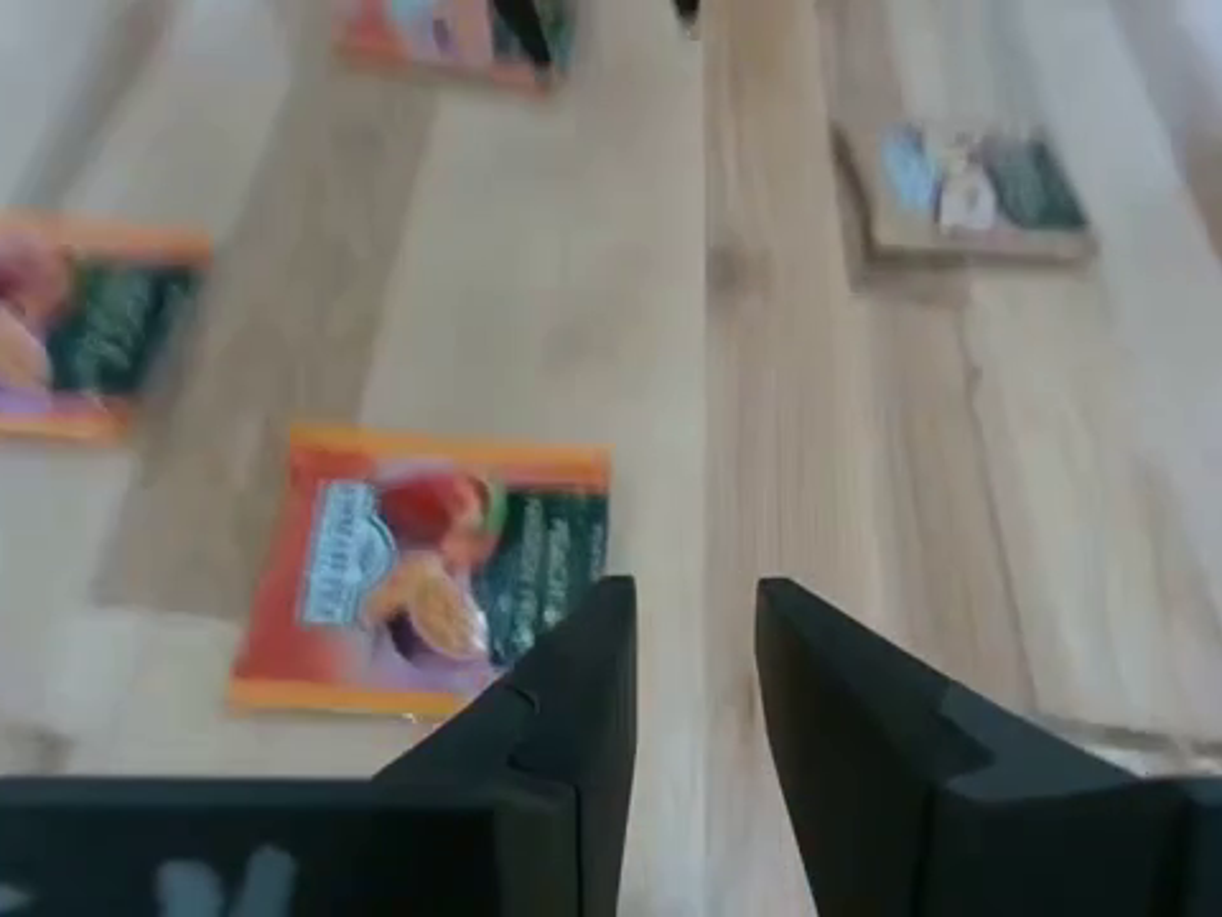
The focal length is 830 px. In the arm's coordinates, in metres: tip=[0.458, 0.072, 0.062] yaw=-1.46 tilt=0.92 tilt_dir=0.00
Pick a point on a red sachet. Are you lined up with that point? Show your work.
Red sachet: at (426, 566)
Spot straight below the gripper: (619, 737)
Error right in the picture ≈ -0.043 m
Error up in the picture ≈ 0.034 m
Picture right, in the arm's axes = (cos(yaw), sin(yaw)) = (cos(-1.46), sin(-1.46)) = (0.111, -0.994)
Picture up, in the arm's axes = (-sin(yaw), cos(yaw)) = (0.994, 0.111)
Move = error right * picture right + error up * picture up = -0.043 * (0.111, -0.994) + 0.034 * (0.994, 0.111) = (0.029, 0.047) m
New position = tip + move = (0.458, 0.072) + (0.029, 0.047) = (0.487, 0.119) m
Length of the move = sqrt(0.029^2 + 0.047^2) = 0.055 m
Lined up (within 0.02 m)? 0.055 >= 0.02, so no
